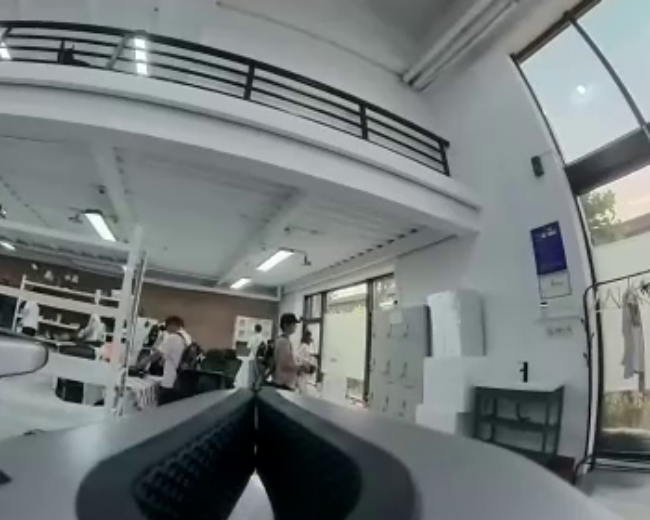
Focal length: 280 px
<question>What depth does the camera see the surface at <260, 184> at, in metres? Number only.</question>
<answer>2.581</answer>
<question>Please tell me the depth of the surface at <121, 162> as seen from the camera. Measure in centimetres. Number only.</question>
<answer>205.5</answer>
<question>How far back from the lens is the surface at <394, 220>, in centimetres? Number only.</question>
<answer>335.9</answer>
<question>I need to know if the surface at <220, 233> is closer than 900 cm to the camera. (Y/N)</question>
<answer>Y</answer>
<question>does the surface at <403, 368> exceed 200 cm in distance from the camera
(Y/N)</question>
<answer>Y</answer>
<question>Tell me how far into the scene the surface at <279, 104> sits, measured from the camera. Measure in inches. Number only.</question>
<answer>93.1</answer>
